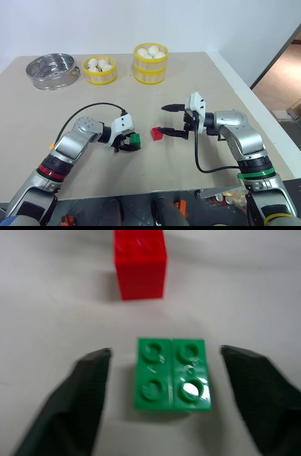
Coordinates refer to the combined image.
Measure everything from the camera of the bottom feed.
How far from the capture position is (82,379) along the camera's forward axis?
7.3 centimetres

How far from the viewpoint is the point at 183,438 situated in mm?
100

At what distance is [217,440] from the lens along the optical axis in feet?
0.321

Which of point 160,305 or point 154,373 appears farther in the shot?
point 160,305

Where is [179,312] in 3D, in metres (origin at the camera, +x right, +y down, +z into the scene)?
(0.020, -0.023, 0.136)

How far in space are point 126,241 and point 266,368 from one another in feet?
0.331

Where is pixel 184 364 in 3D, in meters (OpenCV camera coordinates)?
(0.016, 0.010, 0.091)

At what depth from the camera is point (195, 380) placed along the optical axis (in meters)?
0.087

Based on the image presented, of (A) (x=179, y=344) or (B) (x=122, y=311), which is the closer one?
(A) (x=179, y=344)

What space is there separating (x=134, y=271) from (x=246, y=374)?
0.084m

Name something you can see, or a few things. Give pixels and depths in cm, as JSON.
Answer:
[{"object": "green cube", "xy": [171, 373], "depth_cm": 8.9}, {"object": "red cube", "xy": [140, 263], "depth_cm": 10.7}]

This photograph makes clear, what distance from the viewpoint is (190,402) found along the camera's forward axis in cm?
8.3

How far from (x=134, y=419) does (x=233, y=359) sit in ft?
0.201

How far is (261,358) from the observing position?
8.1 cm

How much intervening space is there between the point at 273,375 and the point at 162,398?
0.045 meters

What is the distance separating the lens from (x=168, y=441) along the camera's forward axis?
0.099m

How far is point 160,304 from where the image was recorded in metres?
0.138
